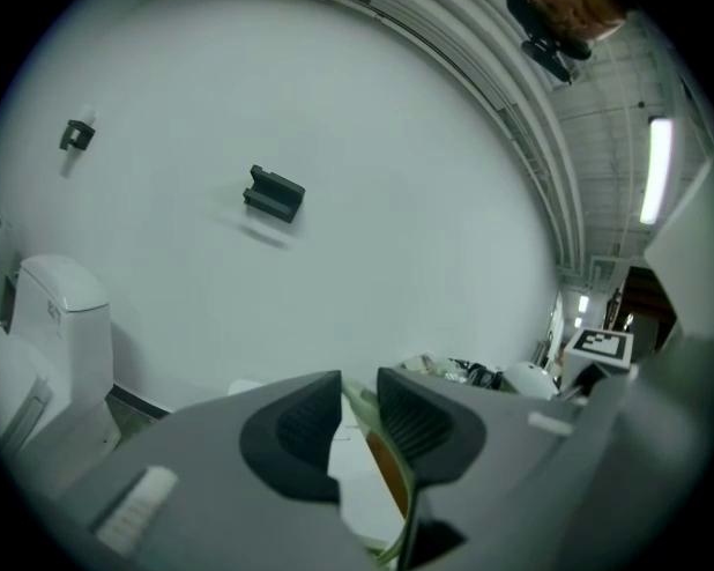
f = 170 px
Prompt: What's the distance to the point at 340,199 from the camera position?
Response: The point at 340,199 sits about 586 mm away.

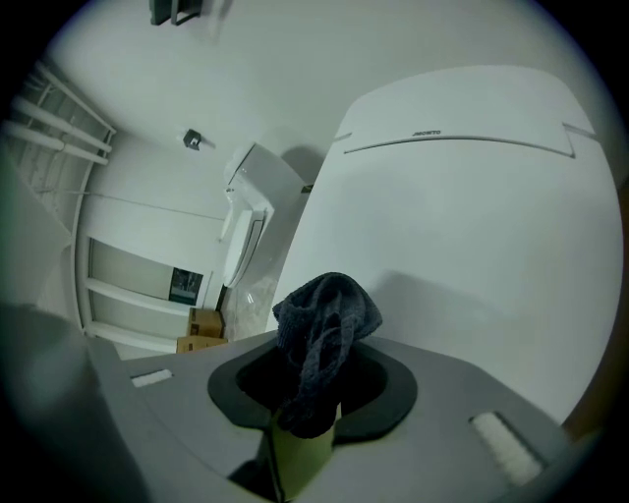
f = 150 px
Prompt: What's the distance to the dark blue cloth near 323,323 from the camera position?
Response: The dark blue cloth near 323,323 sits about 80 mm away.

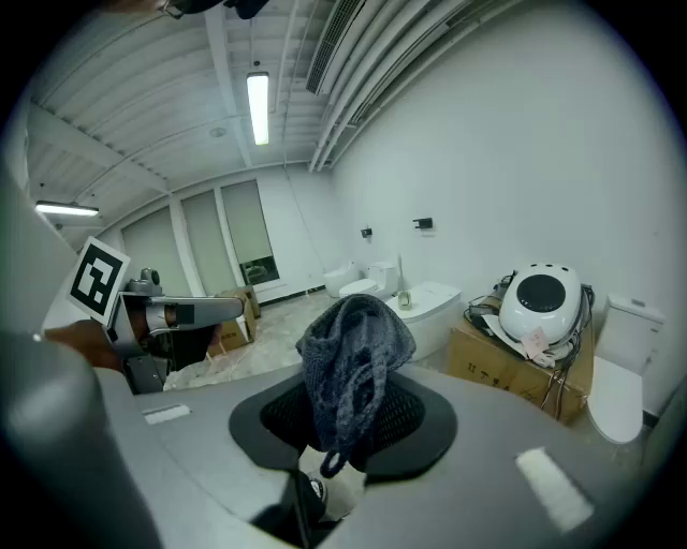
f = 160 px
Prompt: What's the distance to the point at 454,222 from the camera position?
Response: The point at 454,222 sits about 1195 mm away.

